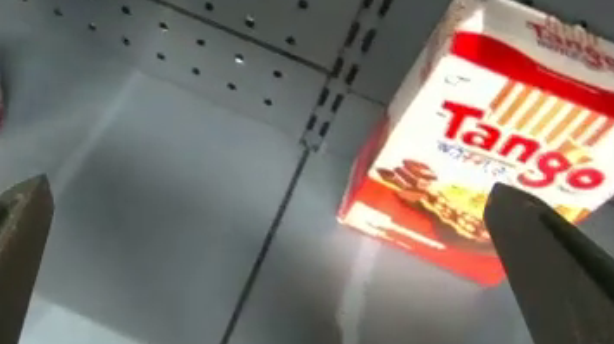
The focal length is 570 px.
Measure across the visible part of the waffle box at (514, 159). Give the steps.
True span ≈ 15.4 cm
Edges: (463, 276), (574, 26)
Apparent span = √((574 - 463)² + (276 - 26)²) = 274 px
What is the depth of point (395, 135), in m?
0.30
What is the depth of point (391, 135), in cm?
29.9
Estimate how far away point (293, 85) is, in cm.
37.1
